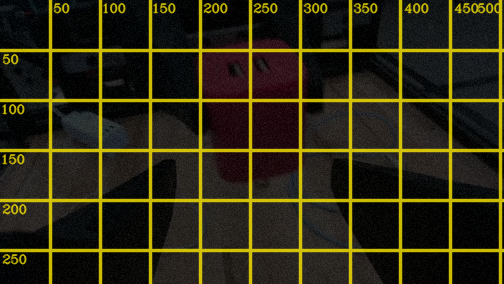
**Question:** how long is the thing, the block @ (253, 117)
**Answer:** ~4.7 centimeters.

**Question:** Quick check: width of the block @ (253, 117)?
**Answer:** ~3.1 centimeters.

